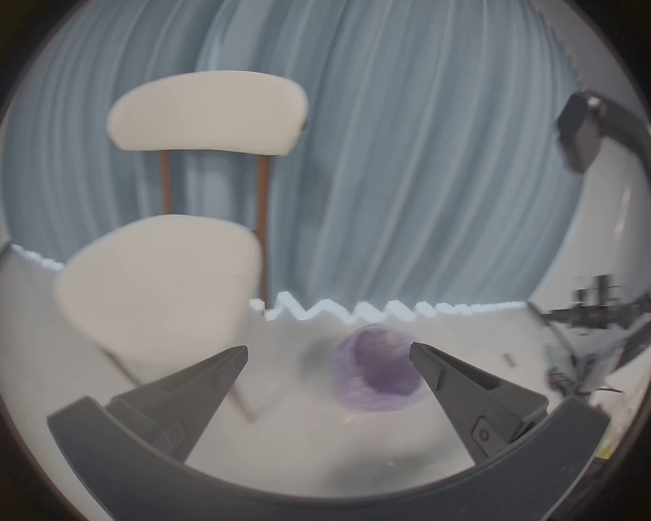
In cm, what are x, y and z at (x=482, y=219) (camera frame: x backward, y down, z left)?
(-63.7, -19.5, -73.9)

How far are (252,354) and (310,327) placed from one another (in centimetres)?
26.3

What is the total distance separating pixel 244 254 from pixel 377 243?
437 millimetres

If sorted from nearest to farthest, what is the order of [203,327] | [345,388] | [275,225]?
[203,327]
[345,388]
[275,225]

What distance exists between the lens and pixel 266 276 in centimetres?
58.1

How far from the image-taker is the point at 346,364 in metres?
0.383

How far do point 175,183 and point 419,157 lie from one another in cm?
79.3

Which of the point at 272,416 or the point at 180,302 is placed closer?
the point at 180,302

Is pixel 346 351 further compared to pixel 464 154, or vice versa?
pixel 464 154

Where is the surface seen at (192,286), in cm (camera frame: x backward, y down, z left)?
(-20.8, 3.6, 18.7)

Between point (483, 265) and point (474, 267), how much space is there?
0.264 ft

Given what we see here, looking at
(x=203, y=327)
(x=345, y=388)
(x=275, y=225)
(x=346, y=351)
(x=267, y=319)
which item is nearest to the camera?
(x=203, y=327)

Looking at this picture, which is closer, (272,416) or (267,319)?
(272,416)

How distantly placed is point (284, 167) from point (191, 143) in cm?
24.3

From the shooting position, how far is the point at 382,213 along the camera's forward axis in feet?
1.800

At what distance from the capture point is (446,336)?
78.6 cm

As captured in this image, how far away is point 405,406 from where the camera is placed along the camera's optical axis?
301 mm

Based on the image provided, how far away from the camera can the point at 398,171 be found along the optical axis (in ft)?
1.552

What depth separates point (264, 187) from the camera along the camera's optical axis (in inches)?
16.26

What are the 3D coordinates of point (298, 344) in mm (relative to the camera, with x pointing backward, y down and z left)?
(-636, 321, 103)

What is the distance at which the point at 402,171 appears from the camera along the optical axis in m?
0.465

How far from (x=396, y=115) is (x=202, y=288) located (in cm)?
63.8

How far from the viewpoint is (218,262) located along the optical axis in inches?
10.24
